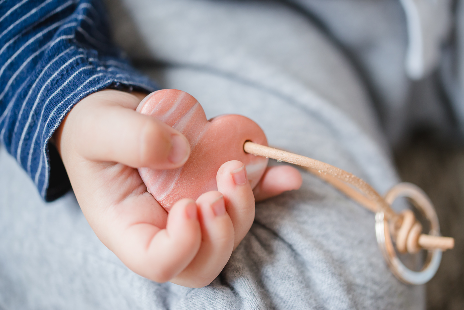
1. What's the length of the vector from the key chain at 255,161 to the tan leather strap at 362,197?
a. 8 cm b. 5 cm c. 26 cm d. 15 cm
b
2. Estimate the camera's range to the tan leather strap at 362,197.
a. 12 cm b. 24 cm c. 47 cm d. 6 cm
a
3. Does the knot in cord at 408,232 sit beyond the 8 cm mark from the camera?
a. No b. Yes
b
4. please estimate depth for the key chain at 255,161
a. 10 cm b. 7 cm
a
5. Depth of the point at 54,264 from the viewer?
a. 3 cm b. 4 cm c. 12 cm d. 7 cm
c
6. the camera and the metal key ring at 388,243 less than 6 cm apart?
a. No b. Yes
a
